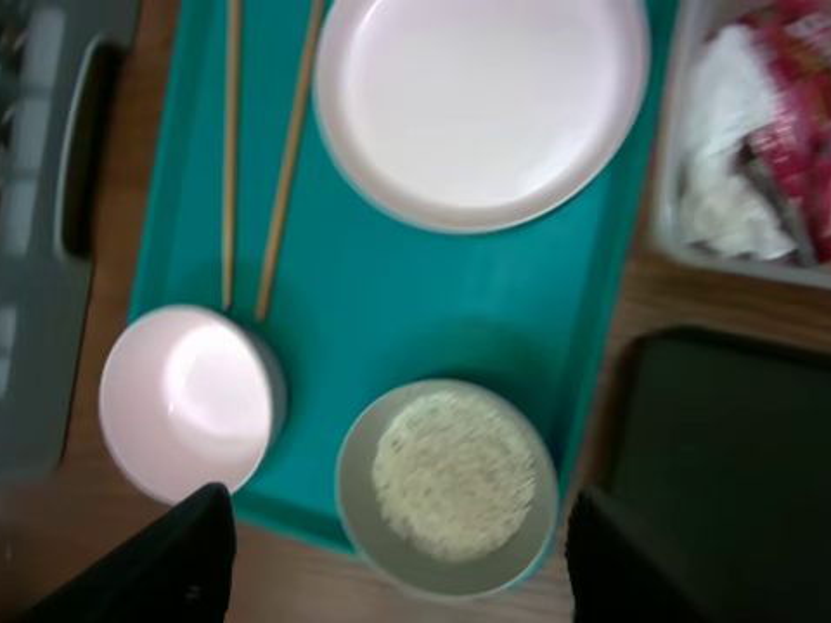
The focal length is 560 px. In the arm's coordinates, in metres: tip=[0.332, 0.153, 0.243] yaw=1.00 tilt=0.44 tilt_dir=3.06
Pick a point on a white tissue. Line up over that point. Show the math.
White tissue: pixel (727, 217)
Spot straight below the gripper: (491, 350)
Gap right in the image: about 0.118 m
Gap up in the image: about 0.074 m
Image right, in the arm's axes = (cos(yaw), sin(yaw)) = (cos(1.00), sin(1.00)) = (0.540, 0.841)
Image up, in the arm's axes = (-sin(yaw), cos(yaw)) = (-0.841, 0.540)
Move = gap right * image right + gap up * image up = 0.118 * (0.540, 0.841) + 0.074 * (-0.841, 0.540) = (0.001, 0.139) m
Goal = tip + move = (0.332, 0.153) + (0.001, 0.139) = (0.333, 0.292) m
Length of the move = sqrt(0.001^2 + 0.139^2) = 0.139 m
Already lined up (within 0.02 m)? 0.139 >= 0.02, so no
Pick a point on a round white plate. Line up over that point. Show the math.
Round white plate: pixel (478, 92)
Spot straight below the gripper: (491, 350)
Gap right in the image: about -0.009 m
Gap up in the image: about 0.152 m
Image right, in the arm's axes = (cos(yaw), sin(yaw)) = (cos(1.00), sin(1.00)) = (0.540, 0.841)
Image up, in the arm's axes = (-sin(yaw), cos(yaw)) = (-0.841, 0.540)
Move = gap right * image right + gap up * image up = -0.009 * (0.540, 0.841) + 0.152 * (-0.841, 0.540) = (-0.133, 0.075) m
Goal = tip + move = (0.332, 0.153) + (-0.133, 0.075) = (0.199, 0.228) m
Length of the move = sqrt((-0.133)^2 + 0.075^2) = 0.153 m
Already lined up (within 0.02 m)? 0.153 >= 0.02, so no
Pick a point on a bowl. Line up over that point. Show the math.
Bowl: pixel (193, 398)
Spot straight below the gripper: (491, 350)
Gap right in the image: about -0.194 m
Gap up in the image: about -0.037 m
Image right, in the arm's axes = (cos(yaw), sin(yaw)) = (cos(1.00), sin(1.00)) = (0.540, 0.841)
Image up, in the arm's axes = (-sin(yaw), cos(yaw)) = (-0.841, 0.540)
Move = gap right * image right + gap up * image up = -0.194 * (0.540, 0.841) + (-0.037) * (-0.841, 0.540) = (-0.074, -0.183) m
Goal = tip + move = (0.332, 0.153) + (-0.074, -0.183) = (0.258, -0.030) m
Length of the move = sqrt((-0.074)^2 + (-0.183)^2) = 0.197 m
Already lined up (within 0.02 m)? 0.197 >= 0.02, so no
